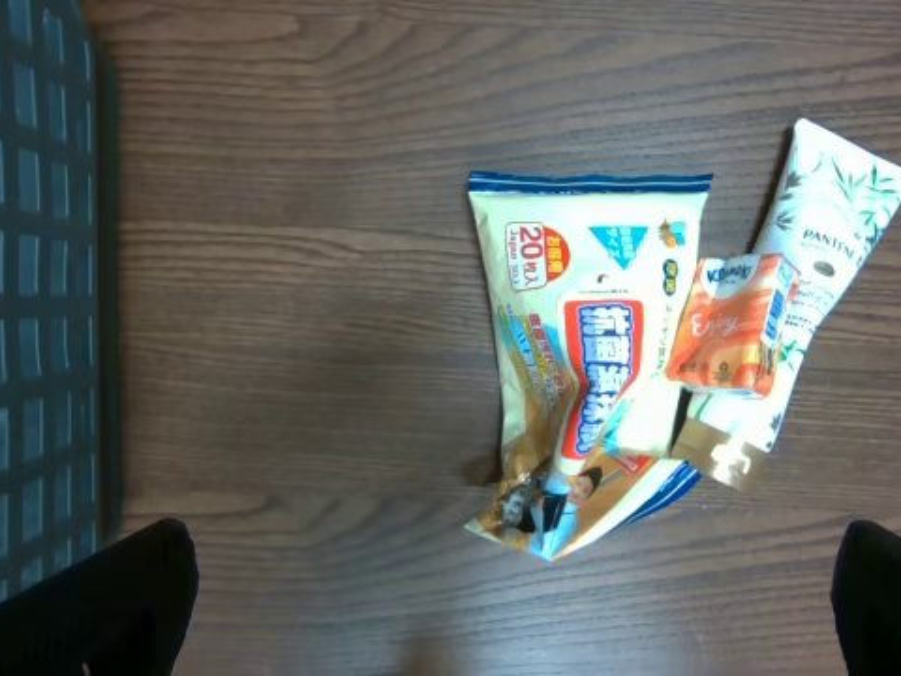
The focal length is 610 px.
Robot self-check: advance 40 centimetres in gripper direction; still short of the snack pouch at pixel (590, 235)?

no

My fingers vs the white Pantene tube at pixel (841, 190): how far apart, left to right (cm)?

19.1 centimetres right

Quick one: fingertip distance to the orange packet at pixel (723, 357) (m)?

0.264 metres

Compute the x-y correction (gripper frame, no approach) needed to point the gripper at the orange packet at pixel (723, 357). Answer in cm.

11.9 centimetres right, 8.1 centimetres down

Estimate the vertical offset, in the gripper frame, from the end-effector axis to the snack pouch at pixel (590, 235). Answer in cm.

2.2 centimetres down

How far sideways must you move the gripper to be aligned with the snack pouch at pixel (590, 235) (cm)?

4.7 centimetres right

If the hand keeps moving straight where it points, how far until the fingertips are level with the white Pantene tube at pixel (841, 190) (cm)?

27.3 centimetres

